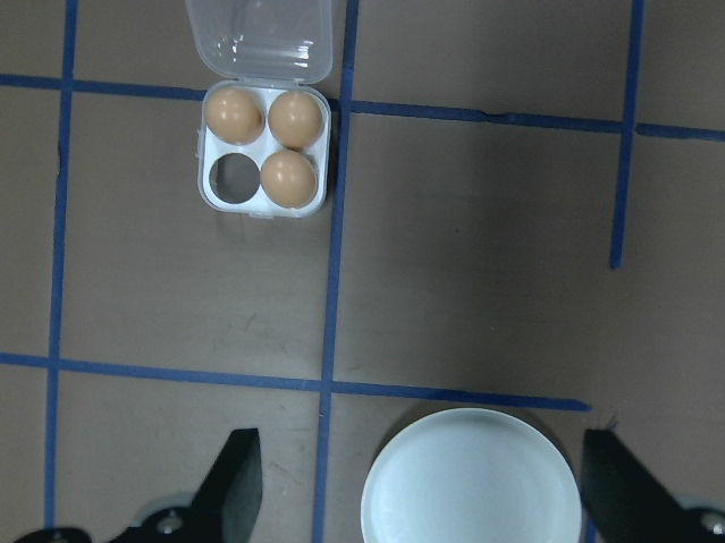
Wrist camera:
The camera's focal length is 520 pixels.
The spot at pixel x=259, y=370 is how far from the plate at pixel x=471, y=500?
That's roughly 21.1 cm.
The spot at pixel x=15, y=202 is how far from the spot at pixel x=344, y=256?
That's roughly 28.6 cm.
The spot at pixel x=587, y=69 is how far from the spot at pixel x=104, y=421?
That's roughly 50.5 cm.
The spot at pixel x=409, y=253 is how far from the spot at pixel x=269, y=104?
That's roughly 16.3 cm.
